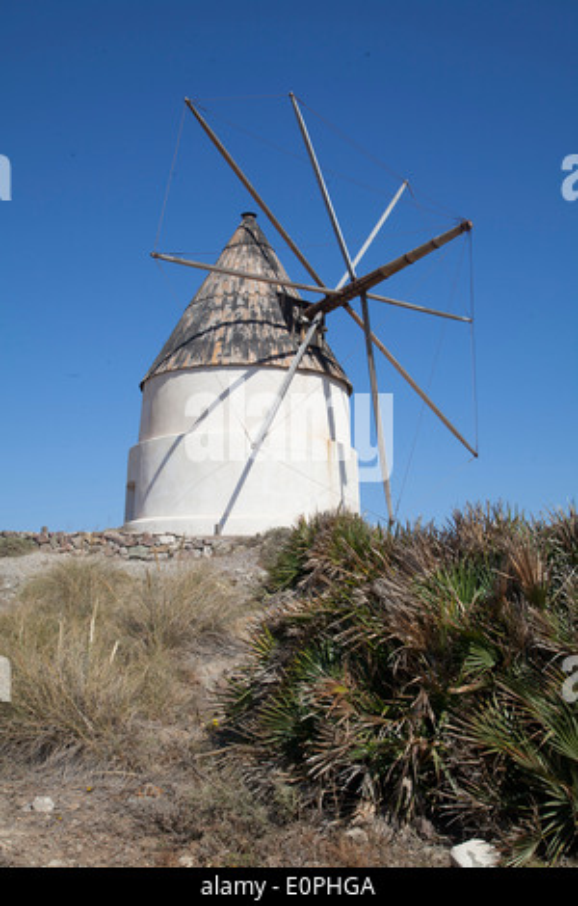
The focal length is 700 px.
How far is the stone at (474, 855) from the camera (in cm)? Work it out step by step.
Edge pixels: (450, 854), (499, 854)
True size ≈ 25.0 cm
Size in the image = 499 − 450 = 49 px
Depth = focal length × true size / size in the image = 700 × 25.0 / 49 = 357.1 cm
